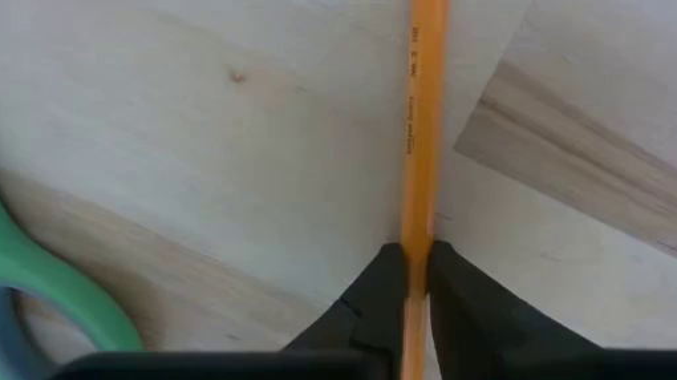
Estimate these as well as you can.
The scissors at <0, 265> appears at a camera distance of 0.096 metres.
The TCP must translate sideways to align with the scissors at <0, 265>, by 0.094 metres left.
